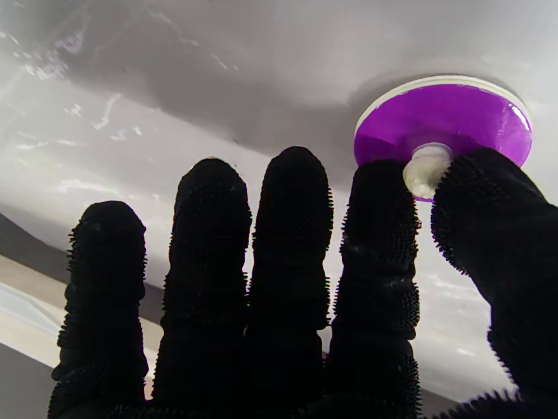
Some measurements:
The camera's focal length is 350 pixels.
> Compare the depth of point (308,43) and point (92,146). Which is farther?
Point (92,146), I'd say.
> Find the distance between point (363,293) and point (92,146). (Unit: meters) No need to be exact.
Estimated: 0.15 m.
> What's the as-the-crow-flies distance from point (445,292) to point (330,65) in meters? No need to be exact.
About 0.14 m.
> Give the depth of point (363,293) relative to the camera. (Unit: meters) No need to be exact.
0.10 m.
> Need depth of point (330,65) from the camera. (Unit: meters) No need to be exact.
Its depth is about 0.09 m.
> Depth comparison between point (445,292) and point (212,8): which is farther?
Point (445,292) is the more distant one.
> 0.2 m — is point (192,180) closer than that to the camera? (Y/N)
Y.
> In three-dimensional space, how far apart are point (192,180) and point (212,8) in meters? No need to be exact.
It's about 0.04 m.
